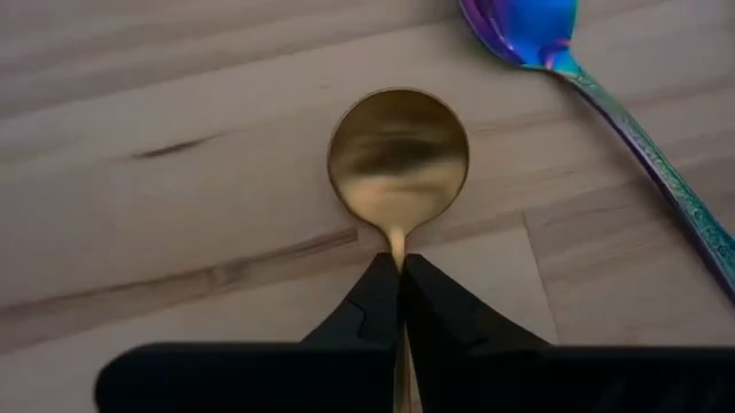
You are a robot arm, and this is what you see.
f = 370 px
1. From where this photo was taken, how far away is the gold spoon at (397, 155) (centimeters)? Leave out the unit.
10.7
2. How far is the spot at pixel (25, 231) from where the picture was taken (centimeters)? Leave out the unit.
10.8
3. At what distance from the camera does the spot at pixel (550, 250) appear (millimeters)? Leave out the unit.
115
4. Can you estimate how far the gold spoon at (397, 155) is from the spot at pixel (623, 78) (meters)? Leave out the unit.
0.084
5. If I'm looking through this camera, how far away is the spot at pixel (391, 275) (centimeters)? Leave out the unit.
8.8
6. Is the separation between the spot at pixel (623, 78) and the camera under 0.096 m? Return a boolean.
false
